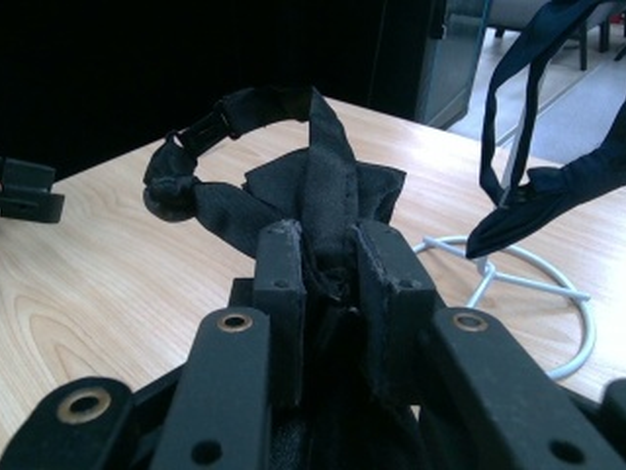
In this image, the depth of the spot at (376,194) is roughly thirteen centimetres.
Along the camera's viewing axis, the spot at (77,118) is one hundred five centimetres out.
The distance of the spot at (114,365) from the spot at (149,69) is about one hundred ten centimetres.
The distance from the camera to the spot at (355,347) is nine centimetres.
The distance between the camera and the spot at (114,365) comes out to twenty-six centimetres.
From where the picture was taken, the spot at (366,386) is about nine centimetres away.
